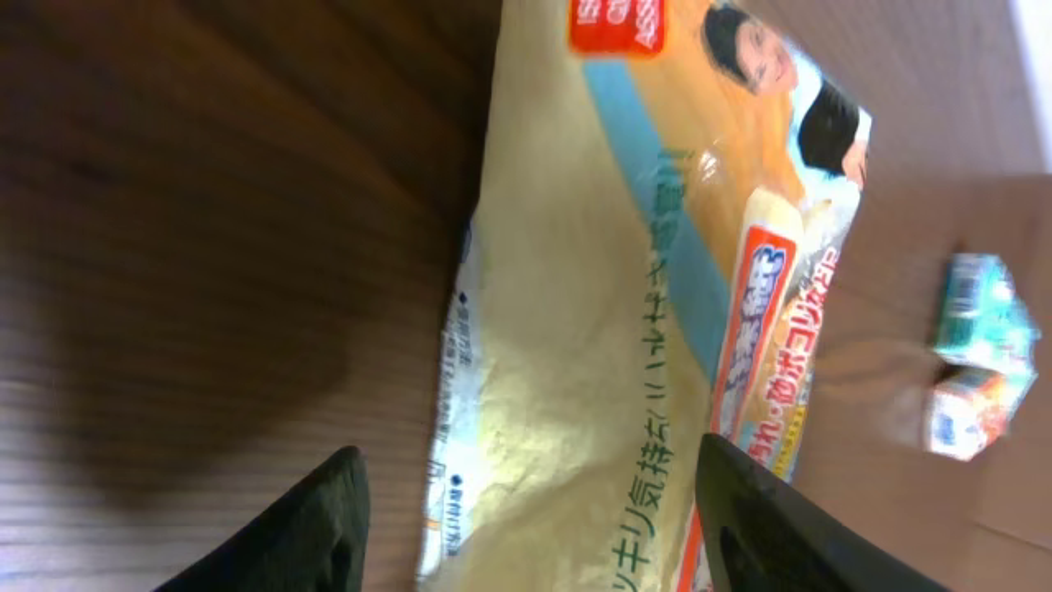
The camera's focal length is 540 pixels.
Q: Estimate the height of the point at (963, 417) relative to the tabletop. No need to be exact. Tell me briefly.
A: It's 2 centimetres up.
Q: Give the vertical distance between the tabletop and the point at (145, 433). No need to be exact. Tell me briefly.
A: It's 0 centimetres up.
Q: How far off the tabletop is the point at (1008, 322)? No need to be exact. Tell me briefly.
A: It's 4 centimetres up.
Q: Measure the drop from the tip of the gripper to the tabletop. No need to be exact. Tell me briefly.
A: The drop is 4 centimetres.
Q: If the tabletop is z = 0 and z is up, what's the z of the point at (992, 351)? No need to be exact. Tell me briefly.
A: Its height is 3 centimetres.
